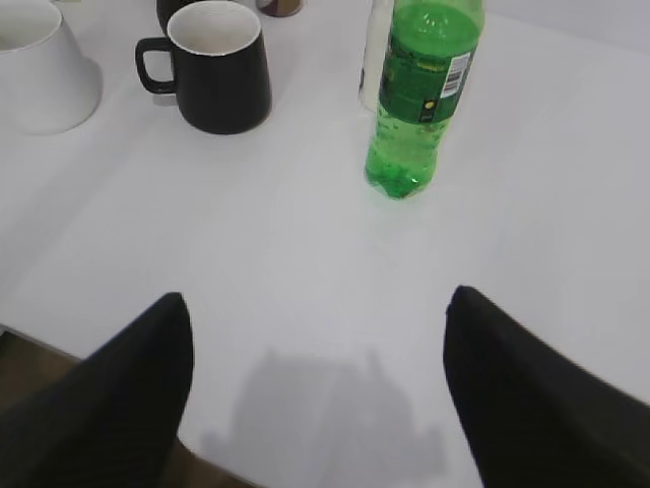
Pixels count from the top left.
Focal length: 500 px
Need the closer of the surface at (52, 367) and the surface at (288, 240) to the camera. Comparing the surface at (52, 367) with the surface at (288, 240), the nearer to the camera is the surface at (52, 367).
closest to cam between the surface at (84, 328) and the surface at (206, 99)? Between the surface at (84, 328) and the surface at (206, 99), the one that comes first in depth is the surface at (84, 328).
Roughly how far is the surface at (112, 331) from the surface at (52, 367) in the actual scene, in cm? The surface at (52, 367) lies at a distance from the surface at (112, 331) of about 4.2 centimeters.
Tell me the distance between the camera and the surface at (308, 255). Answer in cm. The camera is separated from the surface at (308, 255) by 39.1 centimeters.
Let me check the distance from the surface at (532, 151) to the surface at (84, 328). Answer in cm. The distance separating the surface at (532, 151) and the surface at (84, 328) is roughly 40.6 centimeters.
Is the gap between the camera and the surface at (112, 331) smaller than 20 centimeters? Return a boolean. False
